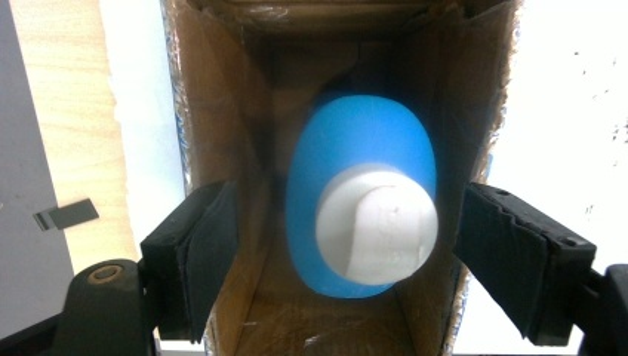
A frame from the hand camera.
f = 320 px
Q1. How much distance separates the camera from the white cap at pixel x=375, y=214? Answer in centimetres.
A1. 7.7 cm

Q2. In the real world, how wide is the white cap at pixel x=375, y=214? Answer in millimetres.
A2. 31 mm

